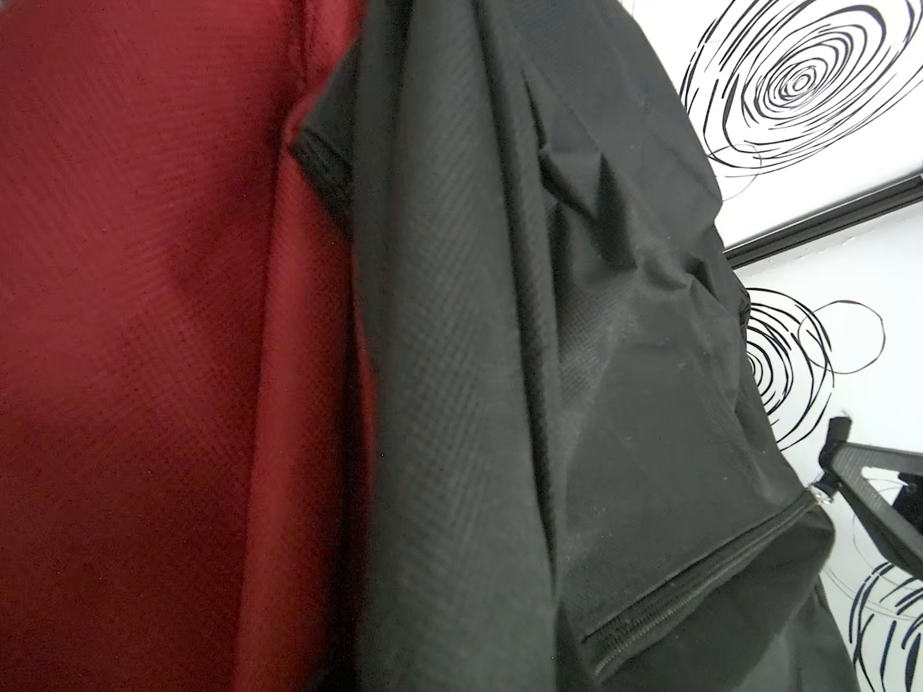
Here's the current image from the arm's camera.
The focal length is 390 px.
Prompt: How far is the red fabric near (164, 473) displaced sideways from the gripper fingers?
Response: My estimate is 6.0 centimetres to the left.

